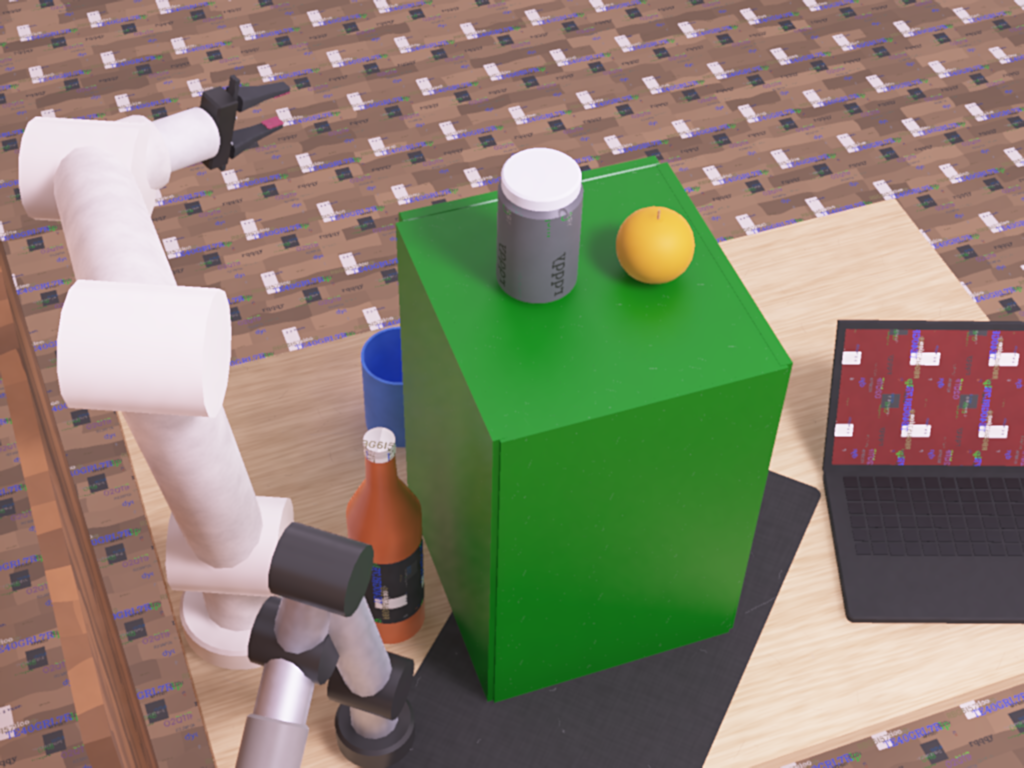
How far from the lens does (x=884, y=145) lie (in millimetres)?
3747

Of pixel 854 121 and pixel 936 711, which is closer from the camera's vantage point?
pixel 936 711

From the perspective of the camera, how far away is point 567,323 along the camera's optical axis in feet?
4.778

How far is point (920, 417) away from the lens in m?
1.860

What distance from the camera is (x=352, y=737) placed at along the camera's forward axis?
5.308 ft

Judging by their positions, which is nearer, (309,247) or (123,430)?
(123,430)

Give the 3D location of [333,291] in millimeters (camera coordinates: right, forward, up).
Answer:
(-376, 3396, 195)

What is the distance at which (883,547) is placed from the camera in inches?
71.43

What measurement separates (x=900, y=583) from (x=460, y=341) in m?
0.643

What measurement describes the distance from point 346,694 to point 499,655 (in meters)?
0.163

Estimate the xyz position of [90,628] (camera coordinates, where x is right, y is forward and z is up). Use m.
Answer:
(-0.345, 1.318, -0.200)

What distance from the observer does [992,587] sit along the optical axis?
5.849 feet

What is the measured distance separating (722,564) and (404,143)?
225.1 centimetres

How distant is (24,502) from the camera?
3.015 meters

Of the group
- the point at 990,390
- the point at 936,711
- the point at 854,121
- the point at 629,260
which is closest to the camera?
the point at 629,260

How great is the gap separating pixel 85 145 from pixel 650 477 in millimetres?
634

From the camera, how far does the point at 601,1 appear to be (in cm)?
409.5
